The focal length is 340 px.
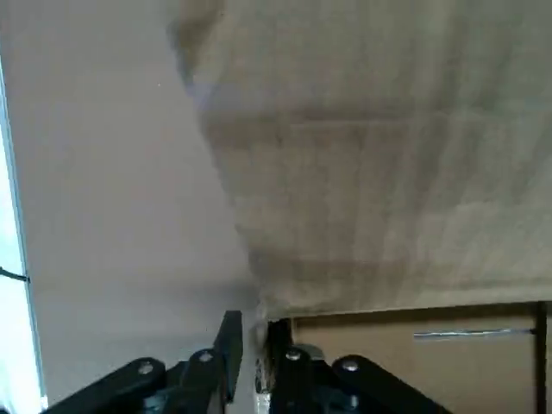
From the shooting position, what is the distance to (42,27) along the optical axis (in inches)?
12.95

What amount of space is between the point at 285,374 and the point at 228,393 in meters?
0.040

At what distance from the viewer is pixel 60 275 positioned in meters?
0.358

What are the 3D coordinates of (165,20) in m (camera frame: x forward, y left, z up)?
(0.316, 0.107, 0.180)

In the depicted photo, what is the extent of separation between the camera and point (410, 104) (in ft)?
0.681

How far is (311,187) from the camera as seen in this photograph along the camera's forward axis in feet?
0.650

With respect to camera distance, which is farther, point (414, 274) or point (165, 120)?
point (165, 120)

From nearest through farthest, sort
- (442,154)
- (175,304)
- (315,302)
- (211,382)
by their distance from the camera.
(211,382)
(442,154)
(315,302)
(175,304)

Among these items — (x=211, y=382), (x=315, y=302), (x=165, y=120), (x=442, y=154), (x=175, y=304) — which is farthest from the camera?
(x=175, y=304)

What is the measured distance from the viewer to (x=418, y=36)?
0.204m

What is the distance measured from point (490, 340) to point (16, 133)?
522 mm

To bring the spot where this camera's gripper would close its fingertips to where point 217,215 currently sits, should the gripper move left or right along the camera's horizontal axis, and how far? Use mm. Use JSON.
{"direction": "left", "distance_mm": 51}

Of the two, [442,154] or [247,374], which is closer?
[442,154]

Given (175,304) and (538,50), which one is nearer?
(538,50)

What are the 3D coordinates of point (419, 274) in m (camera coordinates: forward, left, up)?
(0.211, -0.090, -0.042)

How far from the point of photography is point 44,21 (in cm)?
32.8

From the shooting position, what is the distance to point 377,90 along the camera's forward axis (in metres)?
0.207

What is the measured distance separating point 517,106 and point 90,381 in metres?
0.466

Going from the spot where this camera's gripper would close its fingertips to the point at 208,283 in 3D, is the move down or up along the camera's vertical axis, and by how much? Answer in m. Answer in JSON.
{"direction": "down", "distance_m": 0.022}

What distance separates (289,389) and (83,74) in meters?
0.362

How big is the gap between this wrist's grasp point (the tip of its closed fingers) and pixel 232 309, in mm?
197

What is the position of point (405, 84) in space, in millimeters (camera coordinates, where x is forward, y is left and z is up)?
(208, -81, 78)

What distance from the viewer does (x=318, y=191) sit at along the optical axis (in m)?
0.198

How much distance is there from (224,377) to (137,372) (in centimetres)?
3.1

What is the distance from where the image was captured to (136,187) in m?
0.338

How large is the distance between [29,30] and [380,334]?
463 millimetres

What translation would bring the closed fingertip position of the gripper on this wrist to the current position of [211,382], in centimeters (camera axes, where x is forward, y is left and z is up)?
(-5.3, 1.2, 0.1)
